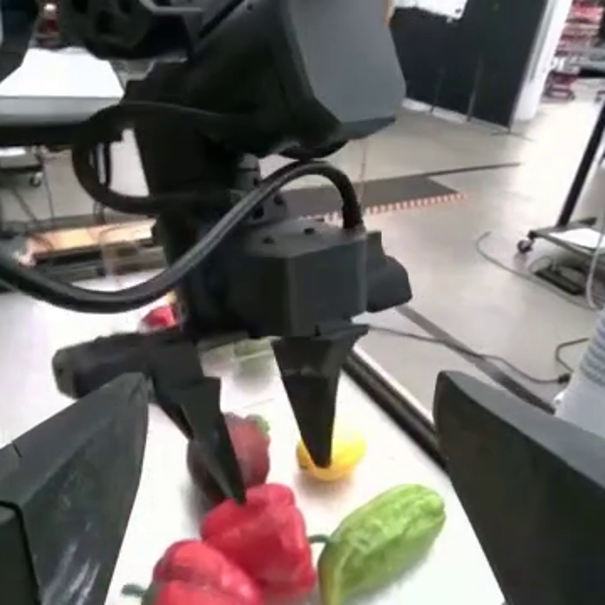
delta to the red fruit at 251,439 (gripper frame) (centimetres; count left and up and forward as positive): 0.3, -20.2, 28.1
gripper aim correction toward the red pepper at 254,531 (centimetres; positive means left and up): 0.2, -21.9
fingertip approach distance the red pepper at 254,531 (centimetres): 19.7
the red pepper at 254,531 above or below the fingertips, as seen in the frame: below
